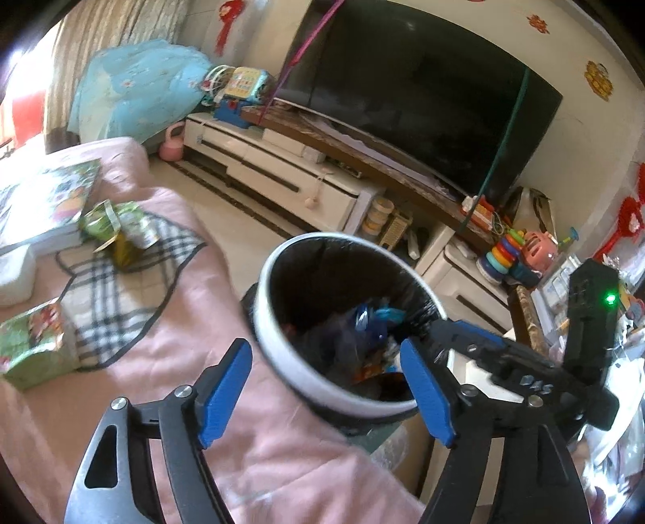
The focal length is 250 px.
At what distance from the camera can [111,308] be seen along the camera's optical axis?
143 mm

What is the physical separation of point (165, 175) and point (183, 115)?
38.3 cm

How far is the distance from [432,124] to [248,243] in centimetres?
92.1

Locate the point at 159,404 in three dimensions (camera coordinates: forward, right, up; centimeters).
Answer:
(6.2, -5.6, -4.4)

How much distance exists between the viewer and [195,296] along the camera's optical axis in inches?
7.02

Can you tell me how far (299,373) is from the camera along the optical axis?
0.151 meters

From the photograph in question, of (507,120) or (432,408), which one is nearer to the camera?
(432,408)

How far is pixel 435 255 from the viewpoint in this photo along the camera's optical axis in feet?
3.333

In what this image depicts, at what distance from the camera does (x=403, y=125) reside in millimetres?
897

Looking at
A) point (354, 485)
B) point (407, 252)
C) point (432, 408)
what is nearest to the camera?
point (432, 408)

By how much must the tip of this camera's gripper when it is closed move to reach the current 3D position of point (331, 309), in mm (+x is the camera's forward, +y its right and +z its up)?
(181, 8, -7)

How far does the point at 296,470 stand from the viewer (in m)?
0.121

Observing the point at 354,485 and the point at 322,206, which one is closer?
the point at 354,485

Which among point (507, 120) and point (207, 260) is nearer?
point (207, 260)

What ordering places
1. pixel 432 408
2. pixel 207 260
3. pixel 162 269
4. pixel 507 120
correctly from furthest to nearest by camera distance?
pixel 507 120, pixel 207 260, pixel 162 269, pixel 432 408

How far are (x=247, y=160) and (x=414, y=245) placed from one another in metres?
0.889

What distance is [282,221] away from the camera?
3.747 ft

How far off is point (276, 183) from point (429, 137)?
2.320 ft

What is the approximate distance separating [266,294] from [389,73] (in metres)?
1.119

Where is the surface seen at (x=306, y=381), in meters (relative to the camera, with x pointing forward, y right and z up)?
(0.149, -0.012, -0.067)

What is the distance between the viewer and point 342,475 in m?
0.124

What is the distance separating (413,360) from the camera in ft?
0.327

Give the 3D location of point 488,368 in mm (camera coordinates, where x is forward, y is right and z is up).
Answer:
(144, 118, -67)

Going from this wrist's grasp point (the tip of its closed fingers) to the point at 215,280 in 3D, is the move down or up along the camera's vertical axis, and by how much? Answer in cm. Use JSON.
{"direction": "up", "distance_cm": 3.1}

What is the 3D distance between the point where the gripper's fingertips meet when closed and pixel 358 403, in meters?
0.051

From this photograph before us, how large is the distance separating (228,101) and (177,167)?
0.486m

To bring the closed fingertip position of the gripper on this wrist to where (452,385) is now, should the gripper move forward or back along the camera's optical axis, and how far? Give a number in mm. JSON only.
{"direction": "back", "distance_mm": 55}
